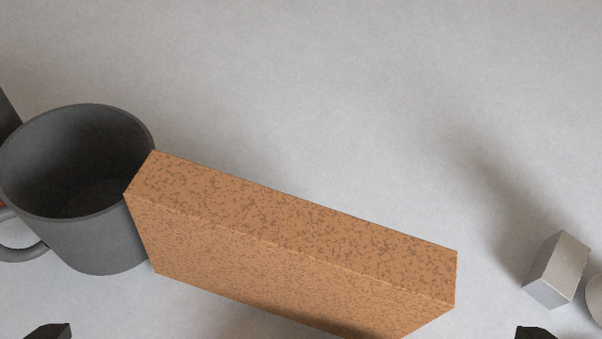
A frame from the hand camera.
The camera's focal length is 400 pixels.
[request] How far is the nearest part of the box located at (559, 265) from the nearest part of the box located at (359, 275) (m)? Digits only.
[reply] 0.137
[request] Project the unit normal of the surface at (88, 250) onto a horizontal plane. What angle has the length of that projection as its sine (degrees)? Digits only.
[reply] 89
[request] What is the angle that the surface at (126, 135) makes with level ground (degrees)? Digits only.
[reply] 89
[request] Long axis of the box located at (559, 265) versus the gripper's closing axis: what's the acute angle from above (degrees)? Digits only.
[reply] 50
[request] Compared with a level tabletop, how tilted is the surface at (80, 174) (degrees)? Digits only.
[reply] 88
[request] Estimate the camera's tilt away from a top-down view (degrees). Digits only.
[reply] 35
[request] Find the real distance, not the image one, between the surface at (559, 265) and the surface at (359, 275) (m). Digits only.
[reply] 0.248
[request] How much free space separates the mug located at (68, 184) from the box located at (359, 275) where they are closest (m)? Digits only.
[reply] 0.005
